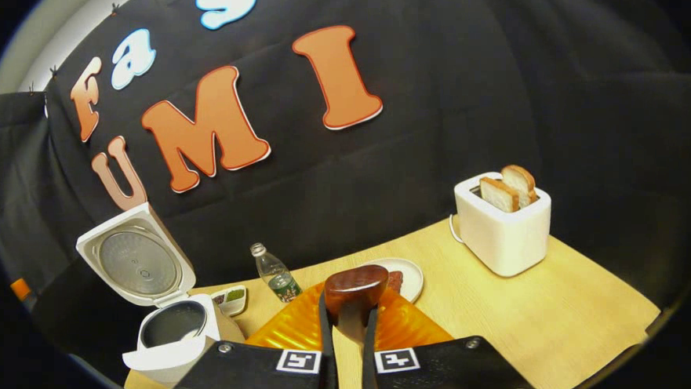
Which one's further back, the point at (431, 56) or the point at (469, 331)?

That's the point at (431, 56).

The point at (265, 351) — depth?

It's 69 mm away.

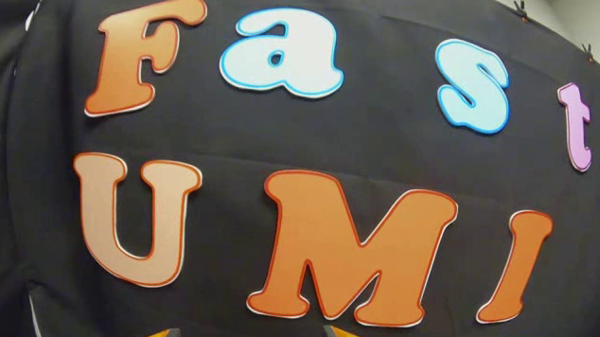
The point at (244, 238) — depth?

It's 491 mm away.

